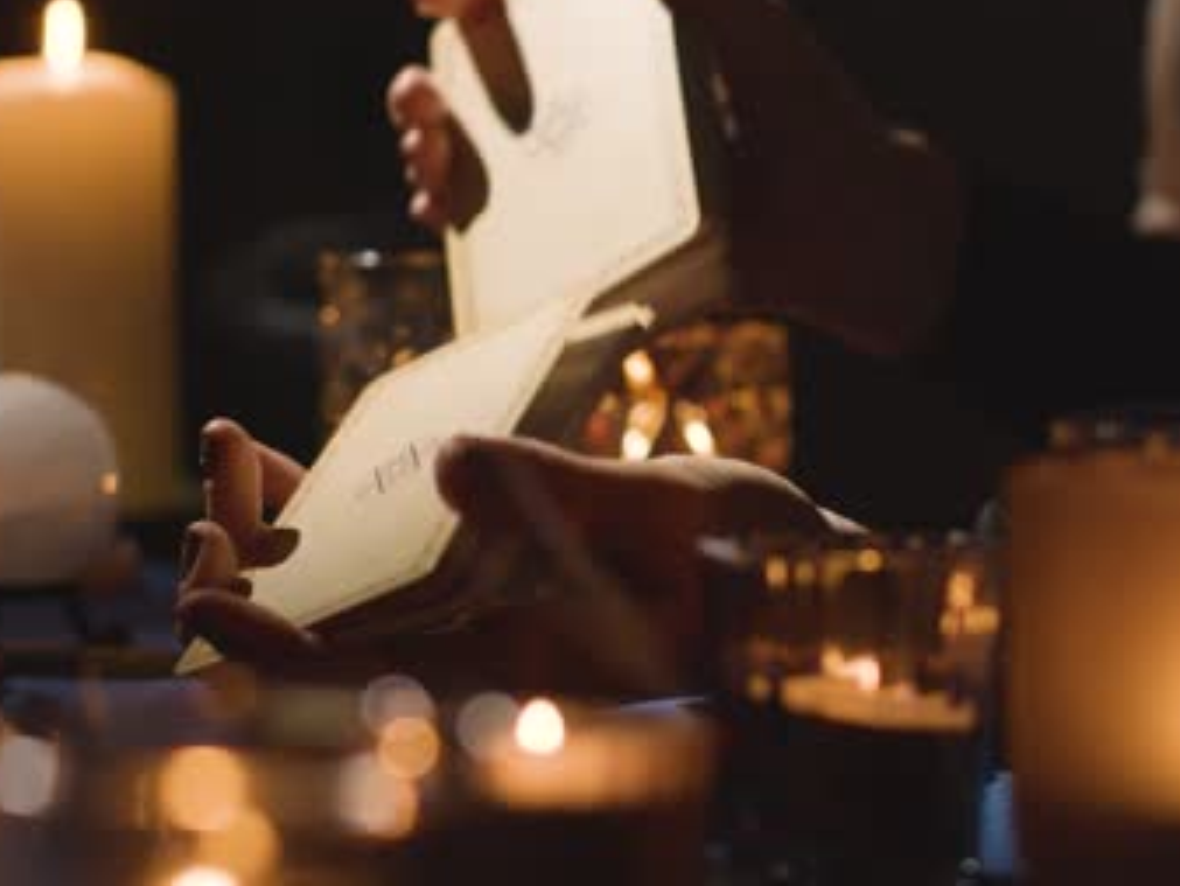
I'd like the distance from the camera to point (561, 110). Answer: 110.4cm from the camera.
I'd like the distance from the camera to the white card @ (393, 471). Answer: 95.2cm from the camera.
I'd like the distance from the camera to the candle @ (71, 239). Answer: 128.2cm from the camera.
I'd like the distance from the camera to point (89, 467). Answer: 112.7cm from the camera.
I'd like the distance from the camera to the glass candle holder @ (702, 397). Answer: 112.2cm from the camera.
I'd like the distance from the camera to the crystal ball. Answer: 111.3cm from the camera.
